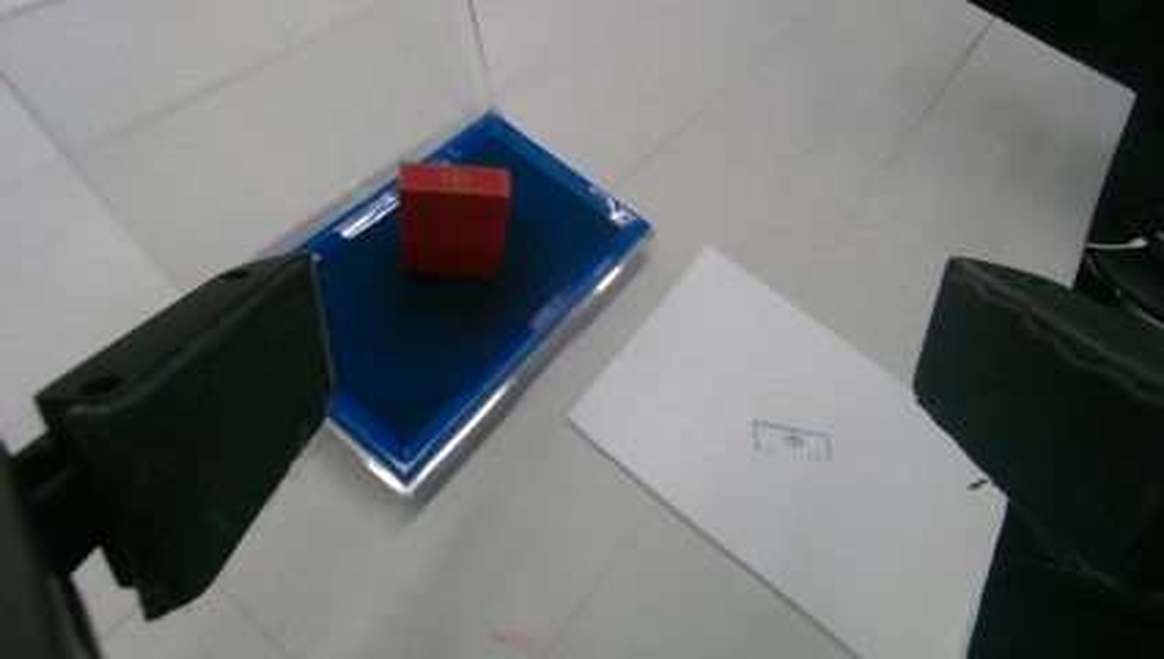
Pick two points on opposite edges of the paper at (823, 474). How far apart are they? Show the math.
Physical size ~ 14.8 cm
Opposite edges: (640, 328), (977, 598)
Apparent size = sqrt((977 - 640)**2 + (598 - 328)**2) = 432 px
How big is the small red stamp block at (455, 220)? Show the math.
Physical size ~ 3.1 cm
Opposite edges: (402, 217), (506, 223)
Apparent size = sqrt((506 - 402)**2 + (223 - 217)**2) = 104 px
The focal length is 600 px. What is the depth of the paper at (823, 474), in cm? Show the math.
Distance from the camera = focal length * physical size / apparent size = 600 * 14.8 / 432 = 20.6 cm
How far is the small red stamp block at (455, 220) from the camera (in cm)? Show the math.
Distance from the camera = focal length * physical size / apparent size = 600 * 3.1 / 104 = 17.9 cm
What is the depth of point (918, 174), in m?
0.31
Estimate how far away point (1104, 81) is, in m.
0.41
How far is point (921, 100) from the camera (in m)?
0.35
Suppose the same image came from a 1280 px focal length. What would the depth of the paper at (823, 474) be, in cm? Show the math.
Distance from the camera = focal length * physical size / apparent size = 1280 * 14.8 / 432 = 43.9 cm
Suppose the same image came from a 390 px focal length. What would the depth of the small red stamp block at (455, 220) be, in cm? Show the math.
Distance from the camera = focal length * physical size / apparent size = 390 * 3.1 / 104 = 11.6 cm
